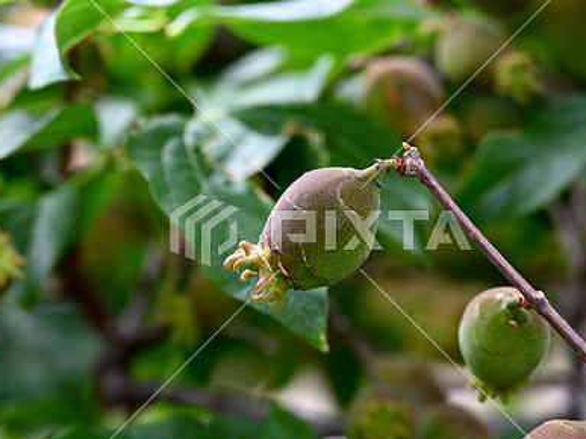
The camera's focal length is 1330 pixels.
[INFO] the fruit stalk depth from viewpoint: 26.2 cm
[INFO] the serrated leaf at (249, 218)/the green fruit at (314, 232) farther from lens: the serrated leaf
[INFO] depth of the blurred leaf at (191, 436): 35.2 cm
